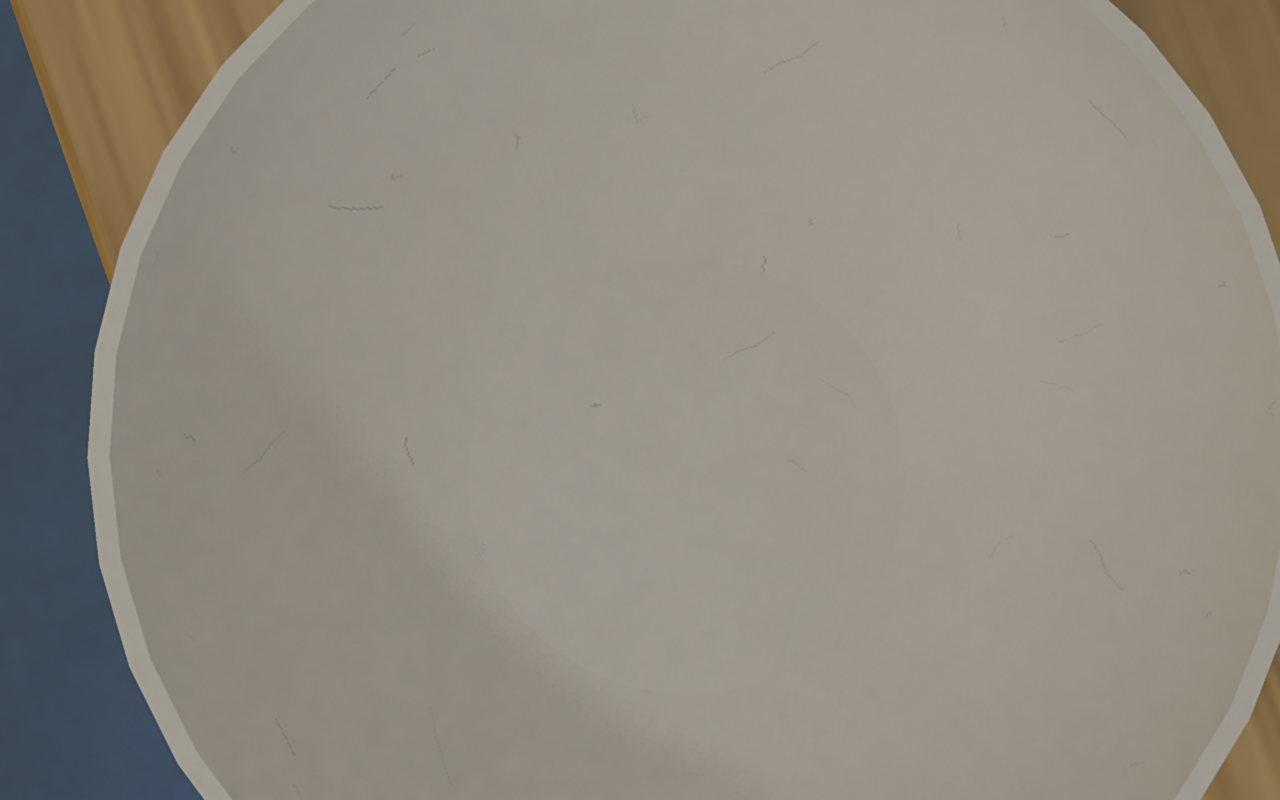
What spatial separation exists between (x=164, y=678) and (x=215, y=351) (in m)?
0.06

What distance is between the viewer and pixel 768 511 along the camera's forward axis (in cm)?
49.7

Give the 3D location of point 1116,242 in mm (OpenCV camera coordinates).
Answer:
(71, -23, 477)

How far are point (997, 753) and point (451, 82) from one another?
0.13 m

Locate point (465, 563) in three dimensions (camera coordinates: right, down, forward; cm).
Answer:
(-2.7, 2.5, 49.4)

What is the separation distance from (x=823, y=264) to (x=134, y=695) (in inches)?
34.50

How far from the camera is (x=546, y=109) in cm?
49.2

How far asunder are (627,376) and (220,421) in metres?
0.07

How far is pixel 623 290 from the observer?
19.72 inches

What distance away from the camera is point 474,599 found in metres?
0.49

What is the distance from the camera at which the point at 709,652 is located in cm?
49.4

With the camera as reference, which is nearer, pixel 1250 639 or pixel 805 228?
pixel 1250 639

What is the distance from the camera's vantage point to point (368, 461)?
0.49 metres

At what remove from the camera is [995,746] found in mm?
478

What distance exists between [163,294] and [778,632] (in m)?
0.11

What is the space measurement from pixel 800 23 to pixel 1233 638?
113 millimetres

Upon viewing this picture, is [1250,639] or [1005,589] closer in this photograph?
[1250,639]

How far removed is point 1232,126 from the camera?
0.51m

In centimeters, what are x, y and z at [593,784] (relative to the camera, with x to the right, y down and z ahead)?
(-0.7, 5.8, 48.6)

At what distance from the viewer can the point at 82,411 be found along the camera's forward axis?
1346 millimetres
